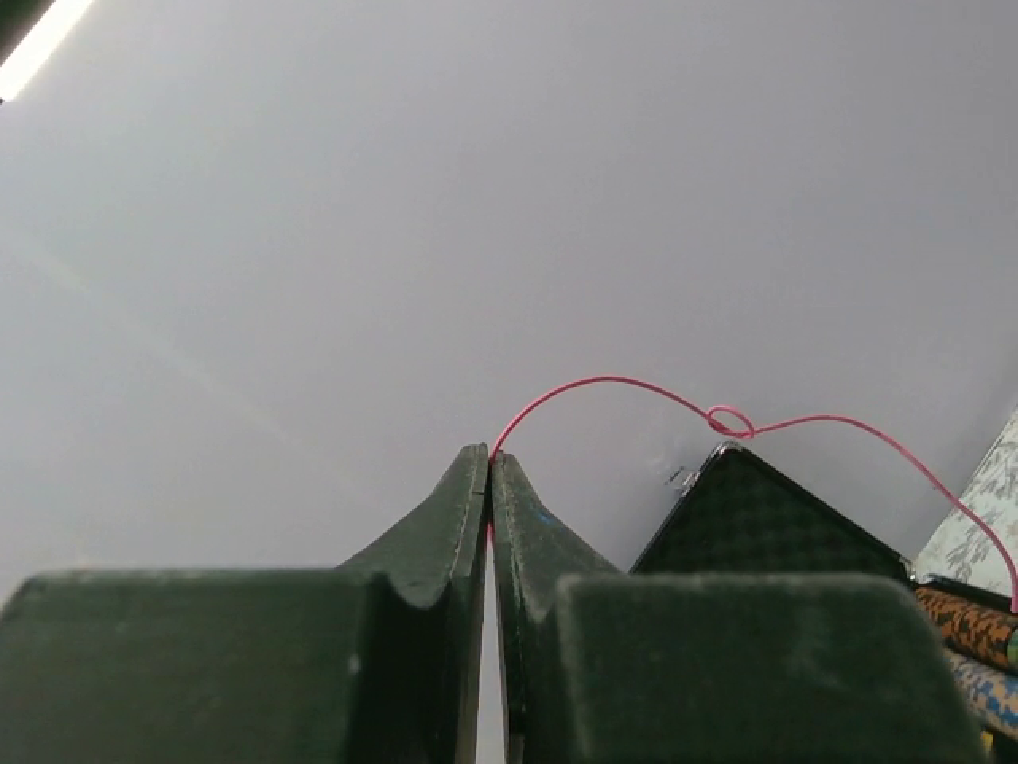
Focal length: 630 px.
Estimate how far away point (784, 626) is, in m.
0.032
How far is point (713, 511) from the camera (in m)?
0.592
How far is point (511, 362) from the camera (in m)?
0.617
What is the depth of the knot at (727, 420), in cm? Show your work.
True size ≈ 5.3 cm
Endpoints: (707, 410), (754, 434)
Size in the image = √((754 - 707)² + (434 - 410)²) = 53 px
Depth = focal length × true size / size in the image = 630 × 5.3 / 53 = 63.0 cm
